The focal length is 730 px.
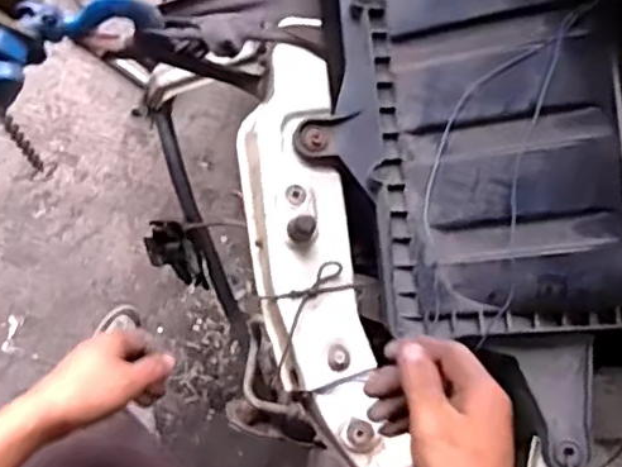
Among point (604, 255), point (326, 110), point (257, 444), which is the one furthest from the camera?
point (257, 444)

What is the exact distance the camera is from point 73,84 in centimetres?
157.3

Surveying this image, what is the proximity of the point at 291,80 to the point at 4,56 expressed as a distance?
0.27 metres

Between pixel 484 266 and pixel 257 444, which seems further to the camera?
pixel 257 444

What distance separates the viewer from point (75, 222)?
58.74 inches

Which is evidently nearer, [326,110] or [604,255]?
[604,255]

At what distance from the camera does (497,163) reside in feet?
2.05

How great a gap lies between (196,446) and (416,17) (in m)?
1.06

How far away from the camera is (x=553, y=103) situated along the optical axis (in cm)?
60.9

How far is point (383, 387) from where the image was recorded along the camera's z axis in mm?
530

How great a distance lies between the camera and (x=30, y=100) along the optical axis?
1.57 metres

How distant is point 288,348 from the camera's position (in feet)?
2.15

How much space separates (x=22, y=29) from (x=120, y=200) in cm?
92.0

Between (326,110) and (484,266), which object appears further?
(326,110)

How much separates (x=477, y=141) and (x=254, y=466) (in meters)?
1.02

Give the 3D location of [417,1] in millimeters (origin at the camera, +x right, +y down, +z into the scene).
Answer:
(87, -197, 654)

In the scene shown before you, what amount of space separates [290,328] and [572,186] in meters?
0.25

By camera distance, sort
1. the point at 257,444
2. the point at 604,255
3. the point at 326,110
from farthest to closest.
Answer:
the point at 257,444, the point at 326,110, the point at 604,255

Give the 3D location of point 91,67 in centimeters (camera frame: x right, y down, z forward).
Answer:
(-48.6, -36.7, 156.9)

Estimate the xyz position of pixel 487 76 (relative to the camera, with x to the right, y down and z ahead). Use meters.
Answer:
(0.139, -0.127, 0.634)

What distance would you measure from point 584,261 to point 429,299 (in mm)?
119

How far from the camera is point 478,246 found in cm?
62.8

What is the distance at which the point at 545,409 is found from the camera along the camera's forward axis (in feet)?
2.09
